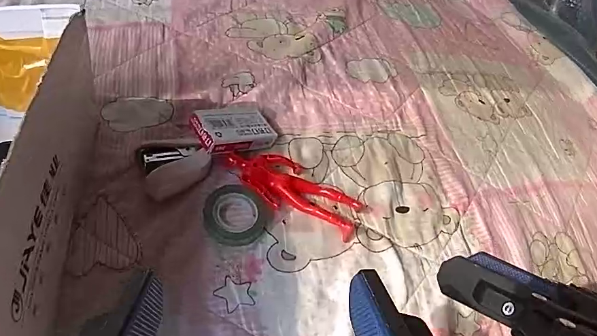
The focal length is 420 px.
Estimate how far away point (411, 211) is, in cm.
34.6
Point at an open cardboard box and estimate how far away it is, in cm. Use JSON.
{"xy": [31, 198], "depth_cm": 20.3}
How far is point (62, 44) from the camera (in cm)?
23.5
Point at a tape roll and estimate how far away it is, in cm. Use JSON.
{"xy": [235, 215], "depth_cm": 31.5}
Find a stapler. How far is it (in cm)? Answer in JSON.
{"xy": [174, 171], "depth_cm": 31.3}
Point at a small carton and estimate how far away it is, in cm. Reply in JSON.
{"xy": [235, 128], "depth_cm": 33.9}
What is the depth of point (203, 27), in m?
0.465
